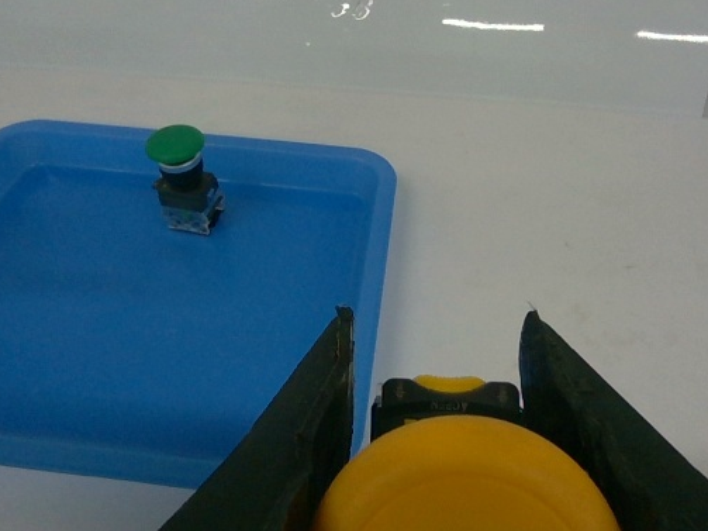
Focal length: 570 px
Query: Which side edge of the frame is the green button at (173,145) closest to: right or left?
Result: left
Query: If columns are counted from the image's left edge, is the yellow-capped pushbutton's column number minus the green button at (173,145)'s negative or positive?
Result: positive
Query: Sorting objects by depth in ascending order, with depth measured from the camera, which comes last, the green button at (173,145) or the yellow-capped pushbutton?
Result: the green button
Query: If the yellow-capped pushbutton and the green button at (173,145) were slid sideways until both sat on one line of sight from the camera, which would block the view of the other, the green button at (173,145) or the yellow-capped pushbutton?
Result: the yellow-capped pushbutton
